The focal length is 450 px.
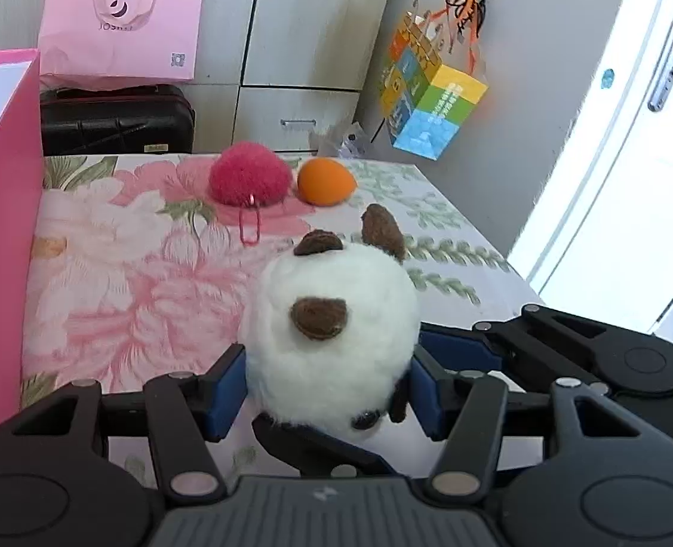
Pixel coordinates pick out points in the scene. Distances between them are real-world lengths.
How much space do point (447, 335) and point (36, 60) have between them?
31.2cm

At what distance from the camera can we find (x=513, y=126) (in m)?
0.706

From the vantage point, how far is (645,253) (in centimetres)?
90.2

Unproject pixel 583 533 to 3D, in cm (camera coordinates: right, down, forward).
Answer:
(3.4, 3.6, 4.6)

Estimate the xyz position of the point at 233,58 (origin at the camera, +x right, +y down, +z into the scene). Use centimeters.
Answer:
(-23.6, -49.8, 93.0)

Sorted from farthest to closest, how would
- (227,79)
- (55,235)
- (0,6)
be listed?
(227,79) > (0,6) > (55,235)

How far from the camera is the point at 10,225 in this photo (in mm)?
186

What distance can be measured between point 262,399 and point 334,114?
1.134 metres

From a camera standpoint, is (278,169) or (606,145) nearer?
(278,169)

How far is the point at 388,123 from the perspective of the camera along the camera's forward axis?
33.77 inches

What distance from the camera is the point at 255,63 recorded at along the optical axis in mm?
964

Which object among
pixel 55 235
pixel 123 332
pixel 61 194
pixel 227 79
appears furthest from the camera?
pixel 227 79

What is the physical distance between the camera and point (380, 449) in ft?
0.709

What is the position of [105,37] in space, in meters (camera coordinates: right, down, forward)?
(-0.421, -0.430, 0.654)

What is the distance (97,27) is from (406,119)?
0.611 meters

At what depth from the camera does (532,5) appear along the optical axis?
2.030 ft

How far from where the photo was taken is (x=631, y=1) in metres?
0.461

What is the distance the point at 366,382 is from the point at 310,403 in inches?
0.73

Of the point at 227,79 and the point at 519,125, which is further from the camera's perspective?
the point at 227,79

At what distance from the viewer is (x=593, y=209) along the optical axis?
2.408ft

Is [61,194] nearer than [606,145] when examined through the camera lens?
Yes

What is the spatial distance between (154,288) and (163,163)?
0.517ft

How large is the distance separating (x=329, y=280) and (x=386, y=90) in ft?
2.837
